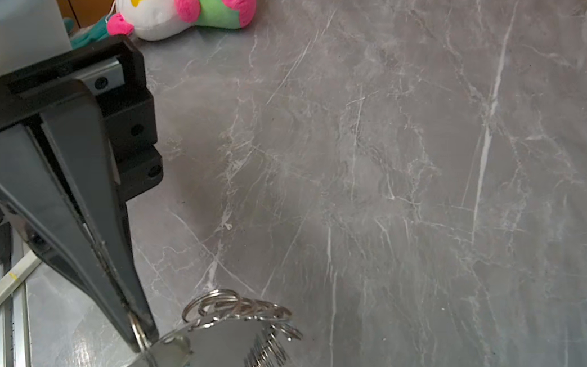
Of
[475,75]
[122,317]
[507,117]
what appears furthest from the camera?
[475,75]

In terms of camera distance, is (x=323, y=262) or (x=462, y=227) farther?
(x=462, y=227)

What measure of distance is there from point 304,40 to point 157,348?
0.461 meters

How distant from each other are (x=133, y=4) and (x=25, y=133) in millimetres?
404

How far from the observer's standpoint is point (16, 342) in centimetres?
27.1

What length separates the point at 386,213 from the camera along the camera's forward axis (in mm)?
369

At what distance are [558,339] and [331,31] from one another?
1.258ft

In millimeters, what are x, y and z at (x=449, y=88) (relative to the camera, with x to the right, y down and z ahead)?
(160, -93, 468)

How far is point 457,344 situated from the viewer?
1.002ft

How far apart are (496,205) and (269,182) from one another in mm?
197

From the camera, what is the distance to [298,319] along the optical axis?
30.5 centimetres

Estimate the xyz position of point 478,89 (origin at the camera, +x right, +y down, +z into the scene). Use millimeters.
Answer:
(187, -90, 467)

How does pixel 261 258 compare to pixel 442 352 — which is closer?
pixel 442 352

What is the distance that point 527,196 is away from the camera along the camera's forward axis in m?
0.389

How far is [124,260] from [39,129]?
5.3cm

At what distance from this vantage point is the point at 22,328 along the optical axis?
27.7cm

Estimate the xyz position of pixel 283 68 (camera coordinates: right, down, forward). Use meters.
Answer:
(-0.018, -0.129, 0.482)

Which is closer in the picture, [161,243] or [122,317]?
[122,317]

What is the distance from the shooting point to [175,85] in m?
0.460

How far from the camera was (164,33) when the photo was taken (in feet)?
1.581

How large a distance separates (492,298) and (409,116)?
189mm

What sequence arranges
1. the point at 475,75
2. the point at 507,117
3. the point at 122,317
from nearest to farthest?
the point at 122,317 < the point at 507,117 < the point at 475,75

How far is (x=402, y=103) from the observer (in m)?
0.452
